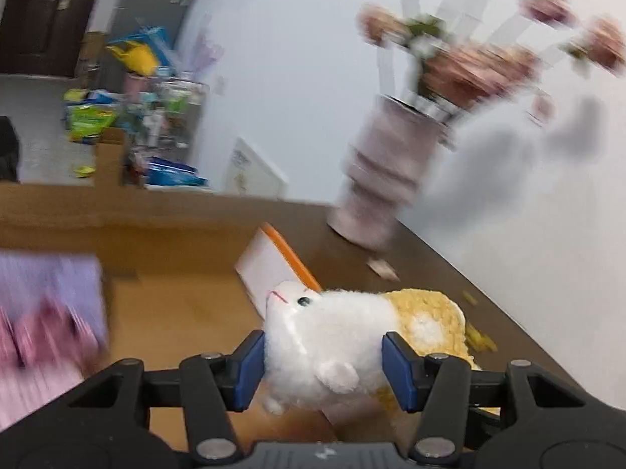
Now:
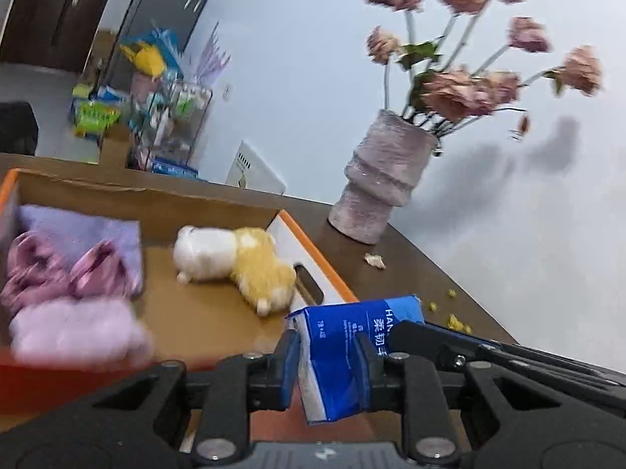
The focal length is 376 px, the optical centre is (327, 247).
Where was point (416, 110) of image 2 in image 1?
[418, 94]
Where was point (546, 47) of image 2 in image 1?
[568, 18]
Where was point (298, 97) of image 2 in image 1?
[293, 87]
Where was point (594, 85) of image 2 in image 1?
[620, 61]
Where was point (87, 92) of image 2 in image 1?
[80, 96]
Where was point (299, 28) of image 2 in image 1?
[290, 14]
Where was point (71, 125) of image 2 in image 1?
[65, 131]
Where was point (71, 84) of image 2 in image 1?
[63, 90]
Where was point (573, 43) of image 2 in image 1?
[592, 12]
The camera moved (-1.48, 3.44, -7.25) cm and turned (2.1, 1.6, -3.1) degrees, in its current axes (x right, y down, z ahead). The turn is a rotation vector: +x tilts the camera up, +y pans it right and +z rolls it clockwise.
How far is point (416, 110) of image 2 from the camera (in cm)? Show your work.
Same point in image 1: (418, 94)
Lens distortion: too large to triangulate
Depth by eye ~ 57.9 cm
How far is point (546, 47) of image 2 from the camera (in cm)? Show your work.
Same point in image 1: (568, 18)
Lens distortion: too large to triangulate
Depth by eye ~ 41.0 cm
